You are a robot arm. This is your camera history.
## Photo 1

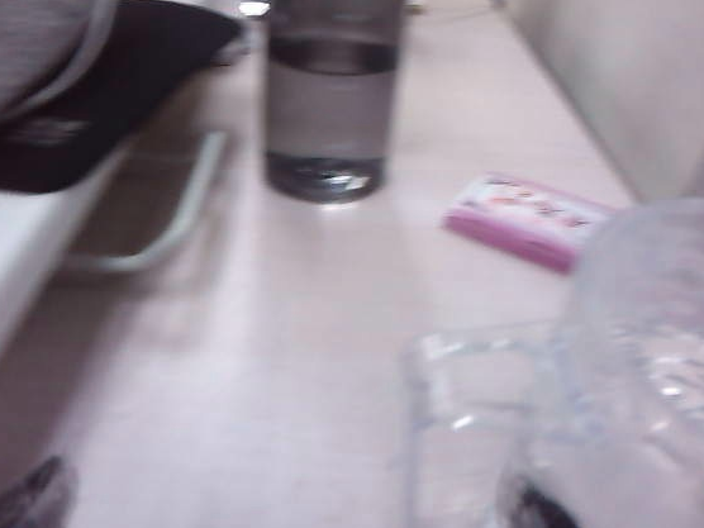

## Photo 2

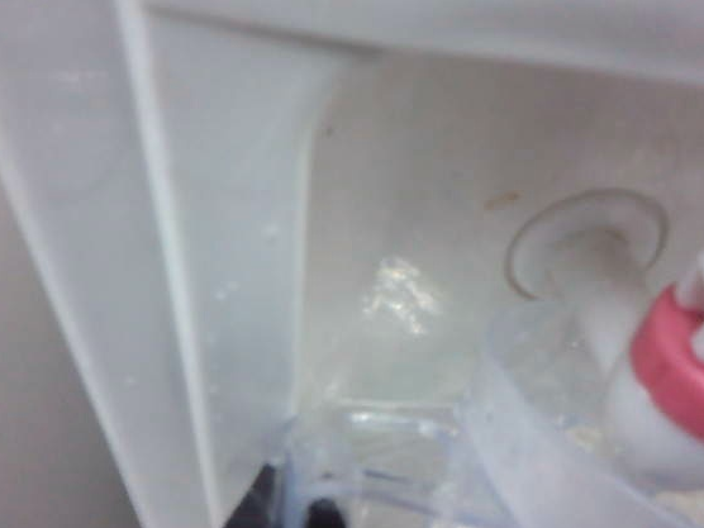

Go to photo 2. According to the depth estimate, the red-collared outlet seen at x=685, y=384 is 7.6 cm from the camera.
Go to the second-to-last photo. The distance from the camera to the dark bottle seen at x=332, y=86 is 26.1 cm.
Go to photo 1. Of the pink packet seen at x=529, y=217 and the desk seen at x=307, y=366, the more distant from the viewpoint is the pink packet.
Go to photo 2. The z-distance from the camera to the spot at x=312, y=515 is 8.1 cm.
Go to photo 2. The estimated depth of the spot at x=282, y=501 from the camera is 8.3 cm.
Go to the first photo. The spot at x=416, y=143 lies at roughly 35.1 cm from the camera.
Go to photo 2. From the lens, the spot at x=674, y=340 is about 8.0 cm away.
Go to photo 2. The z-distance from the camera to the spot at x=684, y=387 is 7.7 cm.
